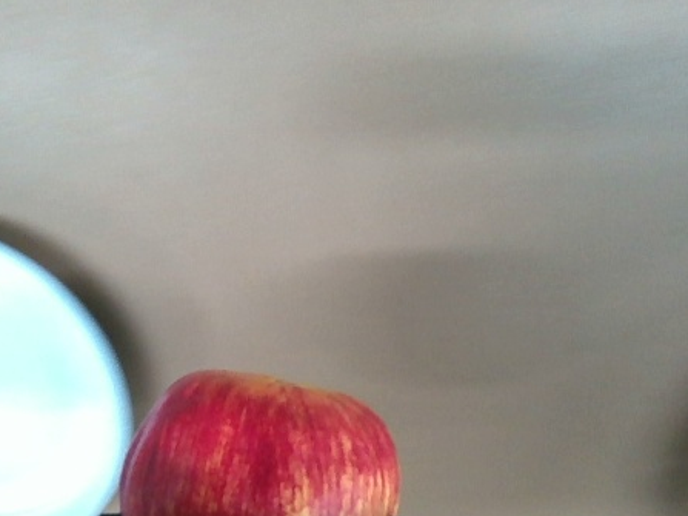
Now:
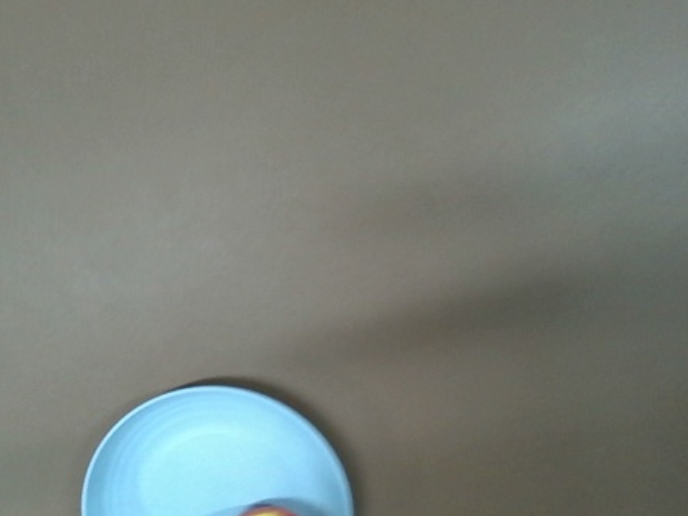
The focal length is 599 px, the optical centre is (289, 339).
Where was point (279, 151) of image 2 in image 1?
out of view
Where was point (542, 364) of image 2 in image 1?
[417, 275]
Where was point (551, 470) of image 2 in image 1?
[400, 416]
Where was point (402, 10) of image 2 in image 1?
out of view
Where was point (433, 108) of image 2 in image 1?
out of view
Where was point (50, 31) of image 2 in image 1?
out of view
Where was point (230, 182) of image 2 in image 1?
out of view
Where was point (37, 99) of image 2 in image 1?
out of view
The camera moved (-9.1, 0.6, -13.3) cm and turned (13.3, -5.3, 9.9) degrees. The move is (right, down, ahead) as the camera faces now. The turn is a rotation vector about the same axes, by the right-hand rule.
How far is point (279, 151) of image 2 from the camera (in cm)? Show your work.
In image 1: out of view, so can't triangulate
Depth ≈ 41.1 cm
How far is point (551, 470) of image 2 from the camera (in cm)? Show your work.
In image 1: (400, 416)
Lens distortion: small
With the camera's turn undone = (400, 416) rotated by (-13.3, 5.3, -9.9) degrees = (492, 540)
Shift in y = 540 − 470 = 70 px
Pixels from centre = 540 − 339 = 201 px
Depth = (focal length × move down − pixels from centre × move ahead) / shift = (599 × 0.6 − 201 × (-13.3)) / 70 = (359.4 − (-2673.3)) / 70 = 3032.7 / 70 = 43.3 cm
